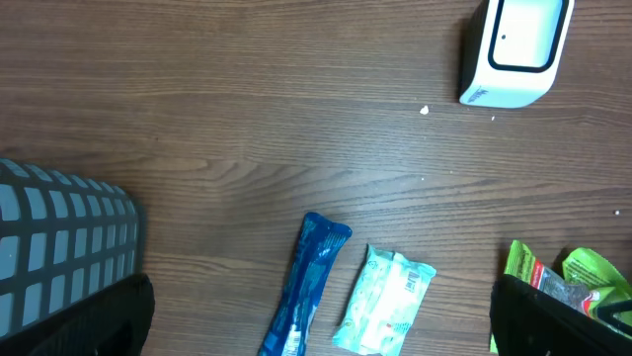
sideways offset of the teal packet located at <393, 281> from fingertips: right: 3.5 in
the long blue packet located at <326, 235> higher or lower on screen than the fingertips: higher
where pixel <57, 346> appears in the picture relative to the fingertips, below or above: below
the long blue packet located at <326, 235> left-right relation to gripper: right
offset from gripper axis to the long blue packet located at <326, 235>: right: 0.4 in and down: 6.0 in
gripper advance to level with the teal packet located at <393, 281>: 8.3 in
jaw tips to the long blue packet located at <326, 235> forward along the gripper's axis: 9.4 in
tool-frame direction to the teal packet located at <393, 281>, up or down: down
